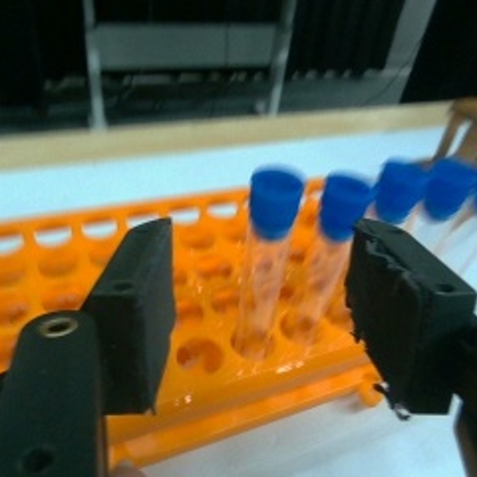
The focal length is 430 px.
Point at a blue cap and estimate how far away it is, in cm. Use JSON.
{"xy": [277, 191], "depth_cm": 12.9}
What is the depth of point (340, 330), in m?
0.183
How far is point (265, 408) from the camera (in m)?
0.182
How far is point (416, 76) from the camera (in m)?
1.474
